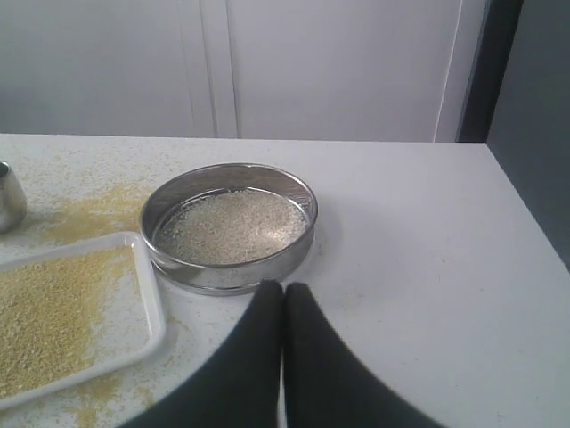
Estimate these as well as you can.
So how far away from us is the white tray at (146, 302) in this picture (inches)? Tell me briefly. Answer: Depth: 18.1 in.
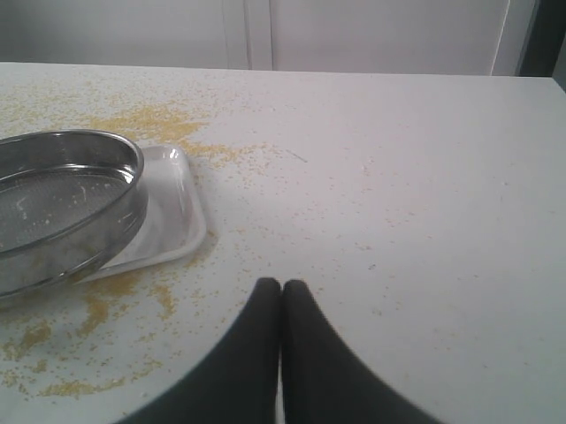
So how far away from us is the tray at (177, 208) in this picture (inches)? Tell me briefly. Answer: Depth: 16.6 in.
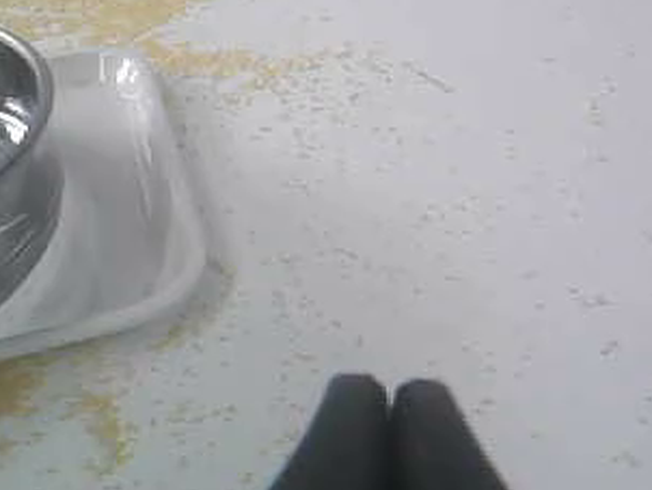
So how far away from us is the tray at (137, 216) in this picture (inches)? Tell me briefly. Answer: Depth: 16.5 in.
